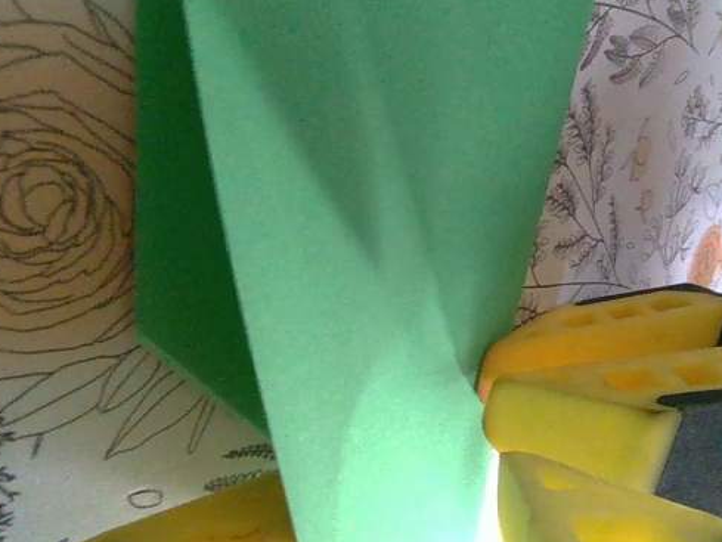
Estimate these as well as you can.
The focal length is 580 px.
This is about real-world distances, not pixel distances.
- Next, the distance between the point at column 688, row 430 and the point at column 641, row 47.
- 4.3 in
- which is nearer, the point at column 524, row 210 or the point at column 641, row 47
- the point at column 524, row 210
- So how far away from us is the point at column 319, row 499 in this picture?
- 3.2 in
- How far into the scene is the point at column 25, row 129, counting from the camera?
- 2.6 in
- camera to the point at column 532, row 405 distance pls
- 4.5 in
- please estimate depth for the point at column 403, row 219
- 4.1 in
- Tell me the distance from the viewpoint to the point at column 688, row 430.
- 3.8 in
- Straight-line distance, the point at column 403, row 219 to the point at column 532, row 405?
- 1.9 in
